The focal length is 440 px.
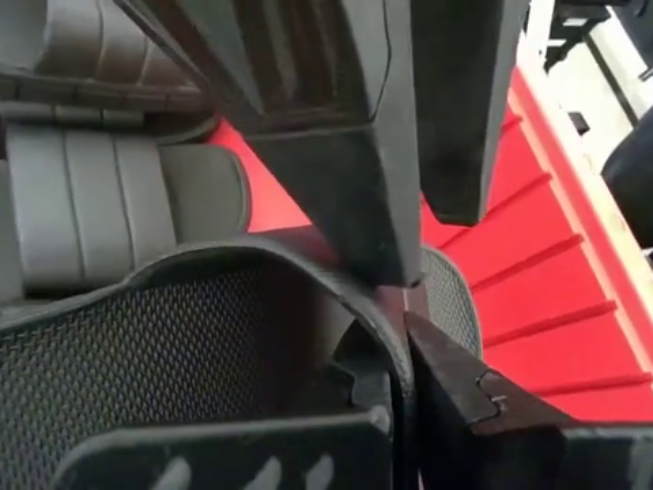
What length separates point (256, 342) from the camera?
4.93 inches

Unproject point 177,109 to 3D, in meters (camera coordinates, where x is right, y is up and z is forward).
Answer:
(-0.091, 0.083, 0.277)

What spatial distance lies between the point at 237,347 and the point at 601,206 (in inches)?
6.51

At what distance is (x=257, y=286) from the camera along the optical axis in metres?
0.12

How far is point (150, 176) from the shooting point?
26.1 centimetres

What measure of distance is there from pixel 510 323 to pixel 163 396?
0.18 m

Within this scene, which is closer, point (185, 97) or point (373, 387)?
point (373, 387)

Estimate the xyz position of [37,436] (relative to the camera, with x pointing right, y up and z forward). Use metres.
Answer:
(-0.073, -0.048, 0.114)

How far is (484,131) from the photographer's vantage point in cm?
9.1

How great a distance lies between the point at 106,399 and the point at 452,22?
0.392 feet

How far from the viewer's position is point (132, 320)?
4.54 inches

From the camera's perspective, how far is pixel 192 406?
122 millimetres

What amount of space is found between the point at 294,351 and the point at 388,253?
0.176 feet

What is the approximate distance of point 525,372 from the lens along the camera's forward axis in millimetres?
229

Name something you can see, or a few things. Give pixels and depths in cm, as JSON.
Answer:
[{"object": "slide", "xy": [121, 368], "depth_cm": 11.6}]

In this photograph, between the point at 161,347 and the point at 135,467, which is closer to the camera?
the point at 135,467

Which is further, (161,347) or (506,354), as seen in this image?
(506,354)

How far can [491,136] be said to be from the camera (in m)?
0.09
